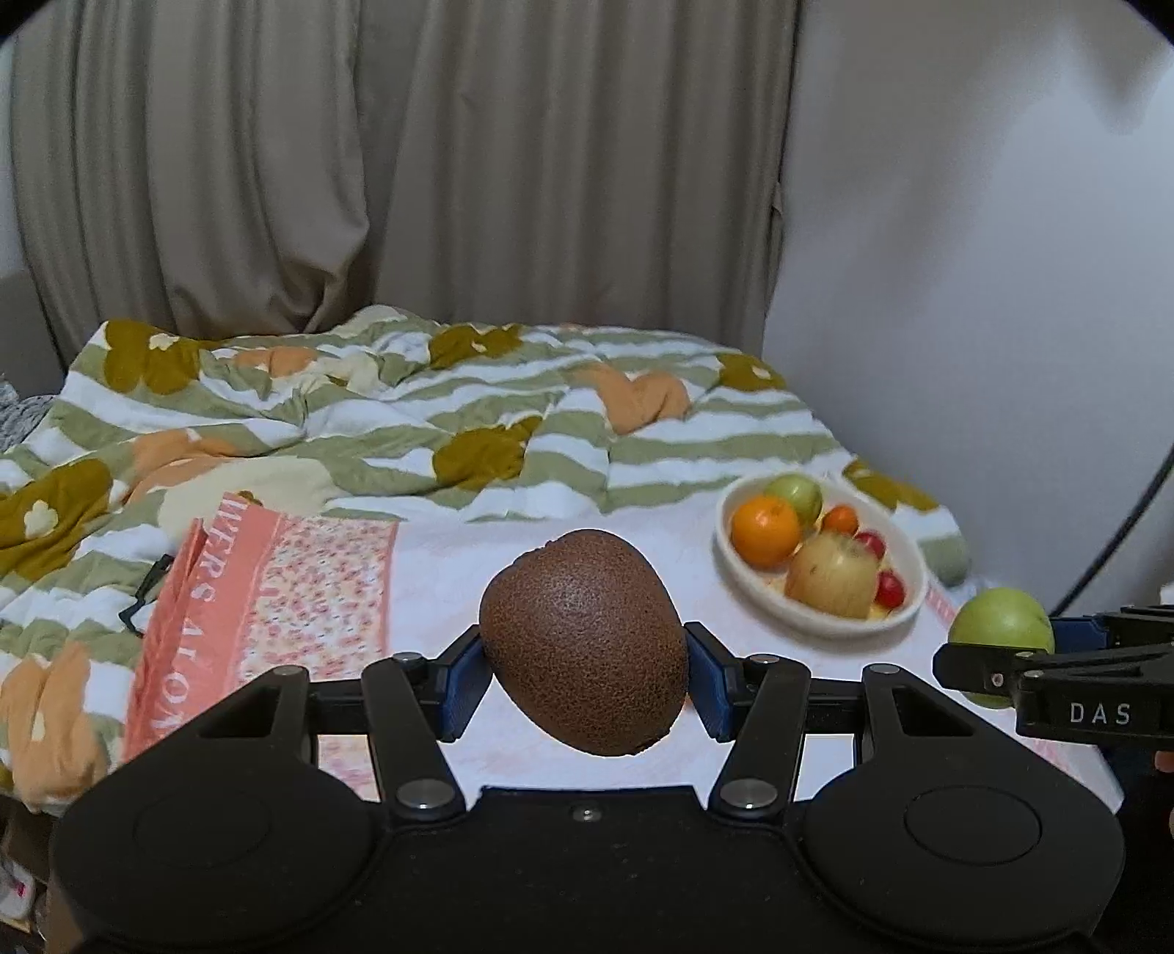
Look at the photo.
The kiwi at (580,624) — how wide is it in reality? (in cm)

I'd say 4.8 cm.

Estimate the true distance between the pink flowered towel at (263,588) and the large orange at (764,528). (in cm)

~40.1 cm

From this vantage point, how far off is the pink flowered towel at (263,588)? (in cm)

Approximately 37.4 cm.

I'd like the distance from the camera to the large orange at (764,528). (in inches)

I'd say 16.6 in.

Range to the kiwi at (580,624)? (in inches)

Somewhere near 5.0 in.

